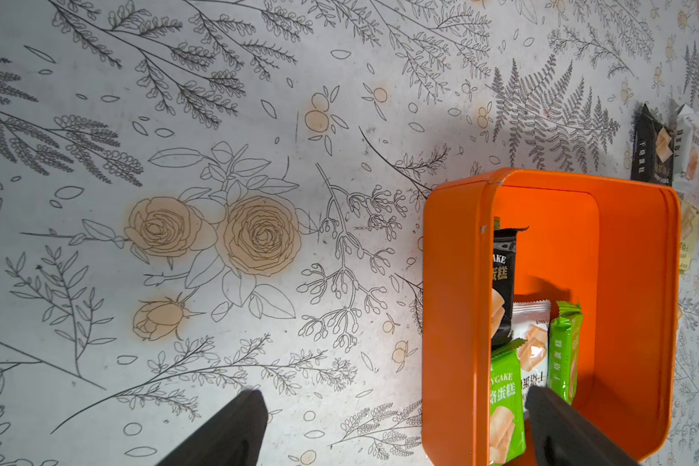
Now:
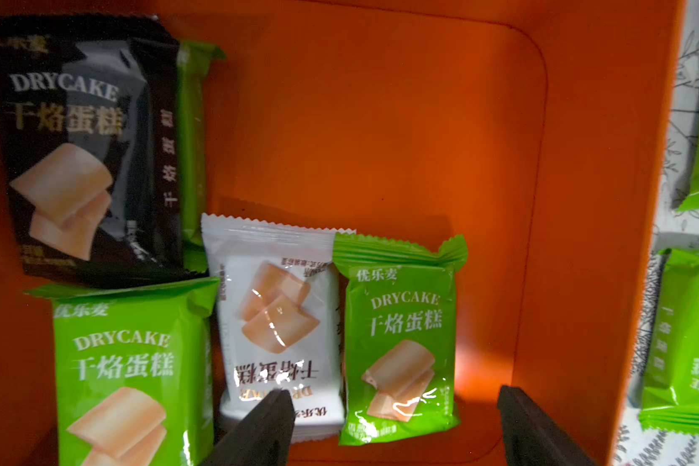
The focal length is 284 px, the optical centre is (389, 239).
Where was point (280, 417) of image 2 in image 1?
on the gripper
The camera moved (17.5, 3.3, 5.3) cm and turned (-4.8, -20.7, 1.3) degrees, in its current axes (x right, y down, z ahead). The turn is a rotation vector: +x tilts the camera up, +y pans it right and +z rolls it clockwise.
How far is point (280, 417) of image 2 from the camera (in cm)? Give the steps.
In image 1: it moves with the camera, so can't triangulate
Depth ≈ 8.7 cm
